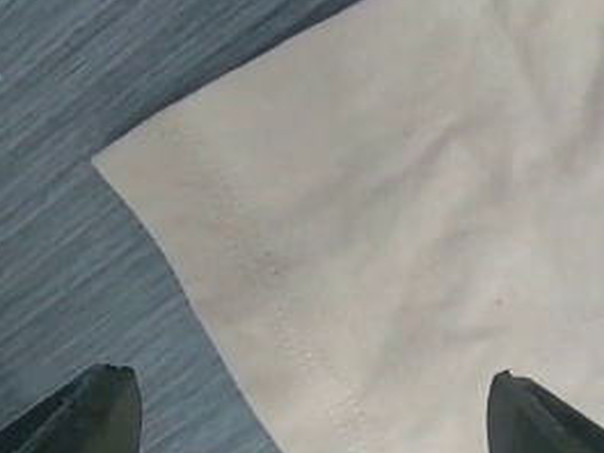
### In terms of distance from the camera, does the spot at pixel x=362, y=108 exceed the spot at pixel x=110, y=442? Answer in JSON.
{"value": true}

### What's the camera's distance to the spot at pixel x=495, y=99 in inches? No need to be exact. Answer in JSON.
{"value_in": 8}

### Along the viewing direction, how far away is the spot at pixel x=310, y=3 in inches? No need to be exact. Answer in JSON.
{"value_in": 8}

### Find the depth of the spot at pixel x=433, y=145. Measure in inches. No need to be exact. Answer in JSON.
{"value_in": 8}

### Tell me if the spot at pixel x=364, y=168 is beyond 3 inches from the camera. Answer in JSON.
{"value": true}

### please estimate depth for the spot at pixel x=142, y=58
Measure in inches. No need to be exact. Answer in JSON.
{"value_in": 8}

